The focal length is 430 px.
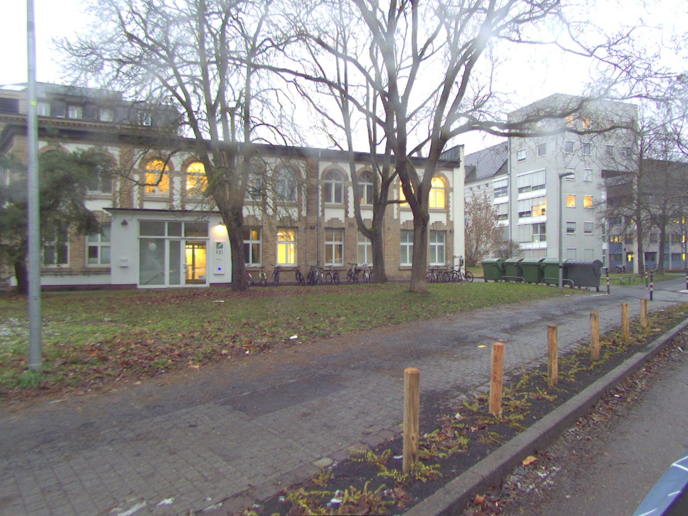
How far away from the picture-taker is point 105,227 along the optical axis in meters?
22.3

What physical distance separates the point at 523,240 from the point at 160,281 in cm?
4525

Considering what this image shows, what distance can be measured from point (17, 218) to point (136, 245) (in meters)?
6.17

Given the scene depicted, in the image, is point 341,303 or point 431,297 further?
point 431,297

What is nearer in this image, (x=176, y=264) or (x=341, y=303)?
(x=341, y=303)

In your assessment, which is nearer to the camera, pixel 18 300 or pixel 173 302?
pixel 173 302

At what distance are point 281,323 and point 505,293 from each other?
9770mm

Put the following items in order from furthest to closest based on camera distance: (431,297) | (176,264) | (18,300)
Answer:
(176,264), (18,300), (431,297)

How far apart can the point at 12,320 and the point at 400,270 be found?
810 inches

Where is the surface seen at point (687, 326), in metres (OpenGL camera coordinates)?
(6.95, -1.33, -8.66)

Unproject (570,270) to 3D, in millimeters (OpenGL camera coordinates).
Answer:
(10836, -586, -20388)

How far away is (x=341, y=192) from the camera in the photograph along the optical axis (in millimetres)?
26322

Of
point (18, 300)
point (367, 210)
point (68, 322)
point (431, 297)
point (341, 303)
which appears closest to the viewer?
point (68, 322)

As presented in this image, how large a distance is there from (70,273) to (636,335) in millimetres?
21814

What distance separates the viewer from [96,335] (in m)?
7.44

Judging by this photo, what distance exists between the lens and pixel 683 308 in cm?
1065

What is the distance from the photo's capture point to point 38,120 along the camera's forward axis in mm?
4959

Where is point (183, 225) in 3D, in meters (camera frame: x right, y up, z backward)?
(-8.06, 1.60, -21.40)

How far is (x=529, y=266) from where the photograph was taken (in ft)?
73.6

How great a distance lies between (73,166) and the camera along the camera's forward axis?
51.6 feet

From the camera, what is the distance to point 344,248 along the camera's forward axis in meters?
26.2

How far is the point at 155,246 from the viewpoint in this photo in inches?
827

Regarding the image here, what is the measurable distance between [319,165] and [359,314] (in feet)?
56.0
